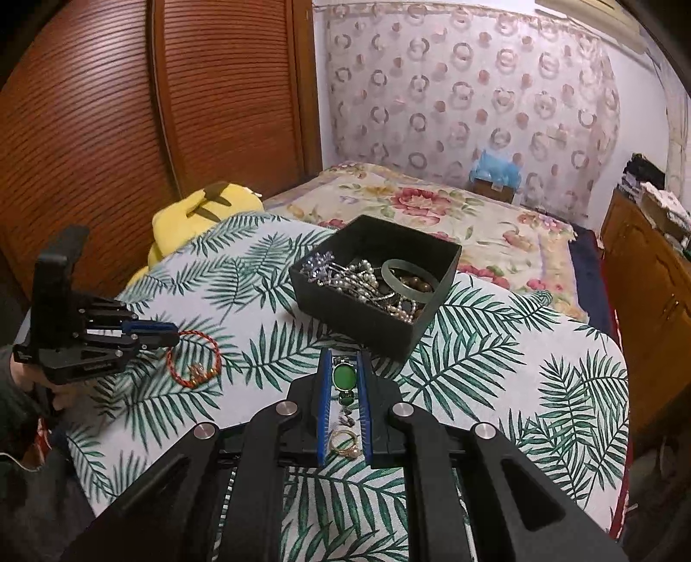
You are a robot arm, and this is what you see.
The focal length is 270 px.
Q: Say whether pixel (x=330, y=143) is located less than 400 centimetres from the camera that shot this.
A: Yes
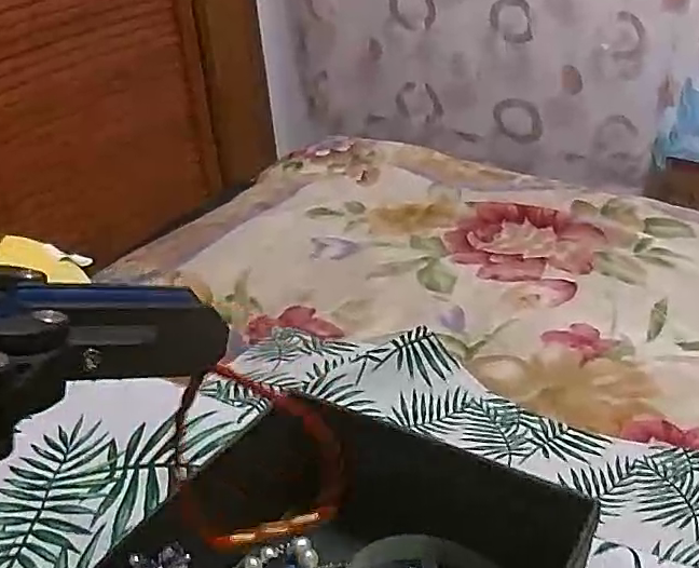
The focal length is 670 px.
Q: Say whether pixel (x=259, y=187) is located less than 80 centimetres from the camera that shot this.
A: No
